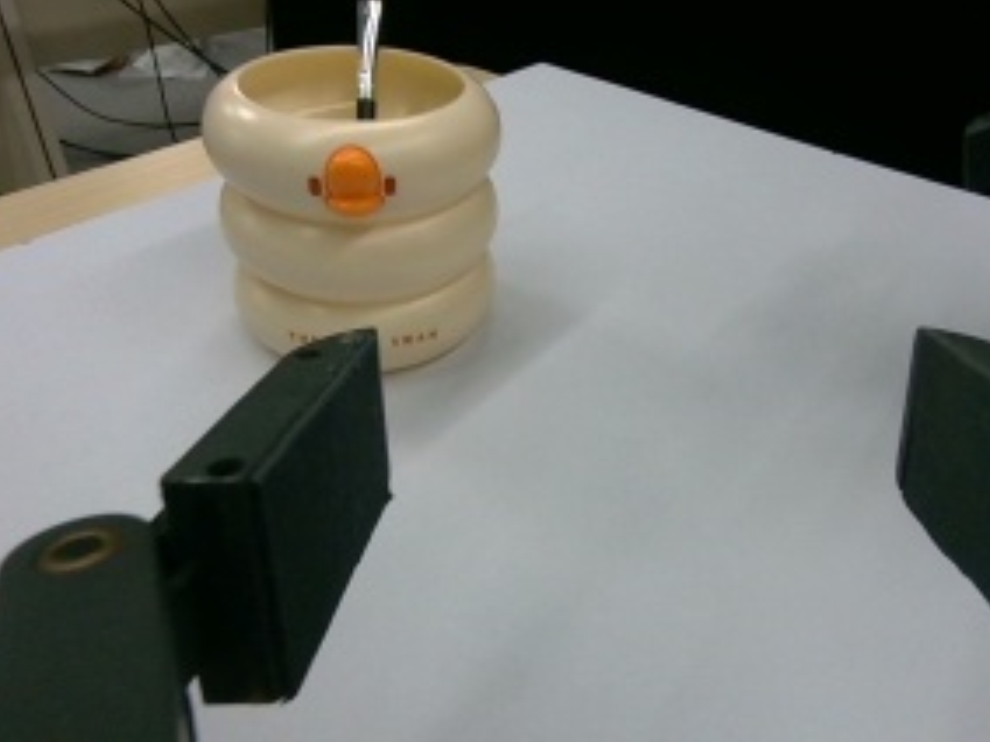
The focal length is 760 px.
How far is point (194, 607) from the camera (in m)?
0.07
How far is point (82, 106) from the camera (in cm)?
211.6
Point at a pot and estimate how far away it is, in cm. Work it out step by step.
Location: (355, 229)
Edges: (222, 208), (495, 208)
Apparent span = 495 - 222 = 273 px
Physical span ≈ 9.6 cm
Depth = focal length * physical span / apparent span = 760 * 9.6 / 273 = 26.7 cm
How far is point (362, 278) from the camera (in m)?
0.26
